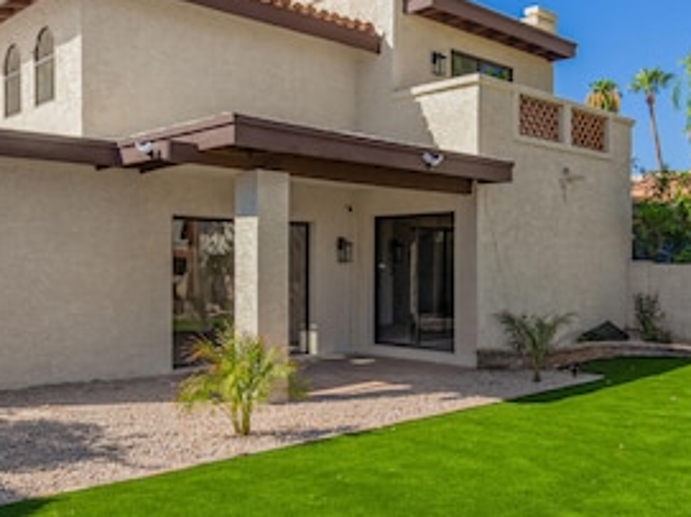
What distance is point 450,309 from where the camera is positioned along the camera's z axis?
54.3ft

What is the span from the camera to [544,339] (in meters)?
14.6

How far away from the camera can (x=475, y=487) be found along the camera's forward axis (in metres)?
7.54

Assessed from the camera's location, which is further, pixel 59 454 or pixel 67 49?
pixel 67 49

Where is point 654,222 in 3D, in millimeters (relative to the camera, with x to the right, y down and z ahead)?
(8434, -965, 19860)

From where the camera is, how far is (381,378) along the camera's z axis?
14.6 m

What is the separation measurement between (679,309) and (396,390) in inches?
381

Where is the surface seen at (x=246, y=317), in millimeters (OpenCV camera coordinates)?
(-1599, 977, 12417)

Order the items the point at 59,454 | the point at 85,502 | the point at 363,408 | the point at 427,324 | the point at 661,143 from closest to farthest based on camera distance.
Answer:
1. the point at 85,502
2. the point at 59,454
3. the point at 363,408
4. the point at 427,324
5. the point at 661,143

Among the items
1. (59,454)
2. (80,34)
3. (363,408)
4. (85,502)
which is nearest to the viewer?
(85,502)

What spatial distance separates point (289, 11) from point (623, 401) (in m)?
10.9

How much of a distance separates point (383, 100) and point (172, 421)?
9852 millimetres

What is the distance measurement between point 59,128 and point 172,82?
2333 mm

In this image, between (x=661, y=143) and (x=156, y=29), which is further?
(x=661, y=143)

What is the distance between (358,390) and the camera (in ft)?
43.5

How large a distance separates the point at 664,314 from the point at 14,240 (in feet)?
50.1

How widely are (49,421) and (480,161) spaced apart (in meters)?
8.72

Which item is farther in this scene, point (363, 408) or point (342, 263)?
point (342, 263)

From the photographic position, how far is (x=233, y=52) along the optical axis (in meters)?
16.5

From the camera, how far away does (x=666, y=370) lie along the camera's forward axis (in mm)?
15155

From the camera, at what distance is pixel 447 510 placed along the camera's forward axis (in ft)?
22.5

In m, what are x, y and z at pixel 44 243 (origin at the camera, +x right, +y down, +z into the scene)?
(-5.20, -0.25, 13.46)

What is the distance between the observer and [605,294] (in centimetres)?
1853
